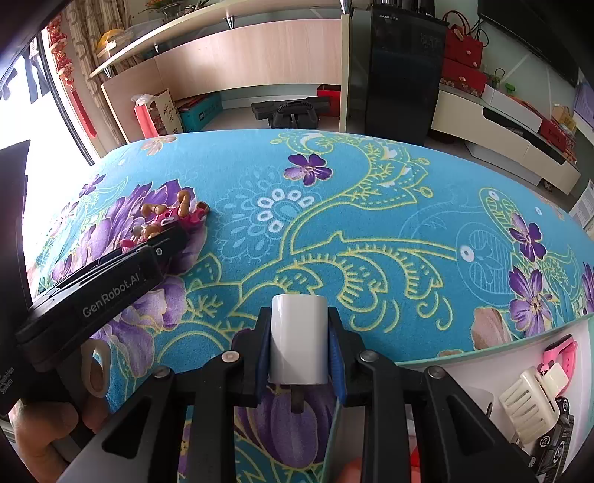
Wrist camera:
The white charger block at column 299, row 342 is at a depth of 93 mm.
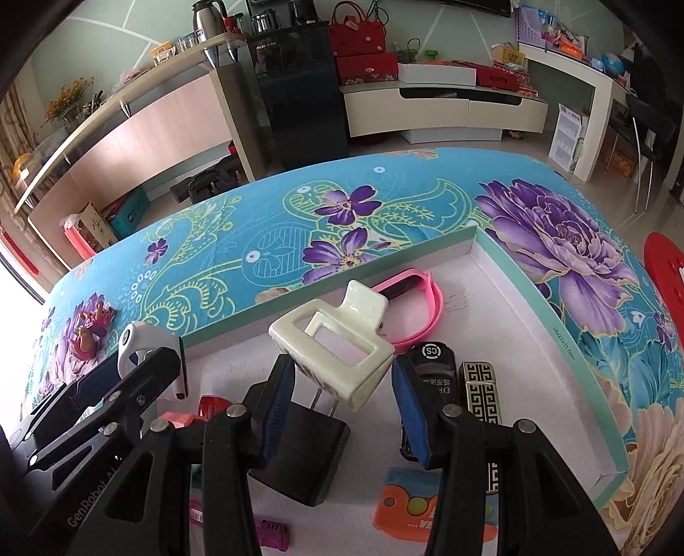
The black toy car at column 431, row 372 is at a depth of 134 mm.
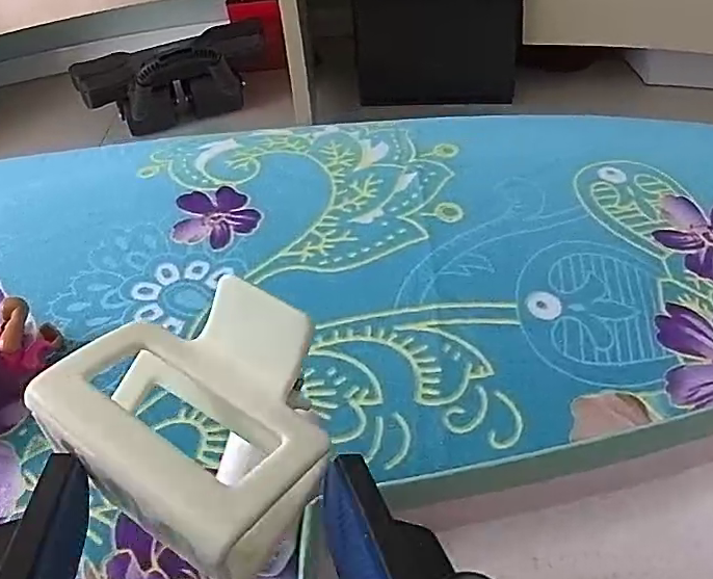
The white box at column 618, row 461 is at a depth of 191 mm.
